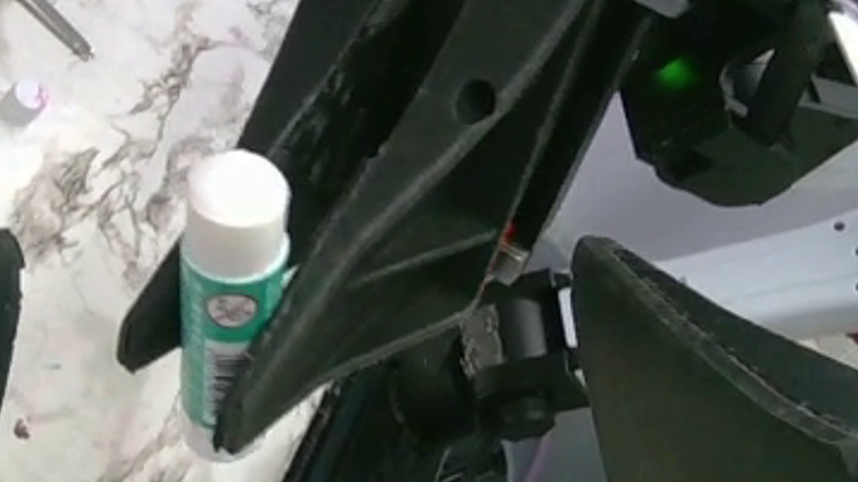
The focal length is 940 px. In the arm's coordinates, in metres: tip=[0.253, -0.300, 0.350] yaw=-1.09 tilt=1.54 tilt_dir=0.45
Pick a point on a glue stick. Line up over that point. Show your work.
Glue stick: at (238, 193)
Spot straight below the gripper: (191, 324)
Error right in the image ≈ -0.005 m (as if seen from straight overhead; perspective puts the point's pixel right of the landing spot)
Error up in the image ≈ 0.015 m
Image right, in the arm's axes = (cos(yaw), sin(yaw)) = (cos(-1.09), sin(-1.09)) = (0.462, -0.887)
Image up, in the arm's axes = (-sin(yaw), cos(yaw)) = (0.887, 0.462)
Move = error right × image right + error up × image up = -0.005 × (0.462, -0.887) + 0.015 × (0.887, 0.462) = (0.011, 0.011) m
Target = tip + move = (0.253, -0.300) + (0.011, 0.011) = (0.264, -0.289) m
Distance to move = √(0.011² + 0.011²) = 0.016 m
Already lined up (within 0.02 m)? 0.016 < 0.02, so yes
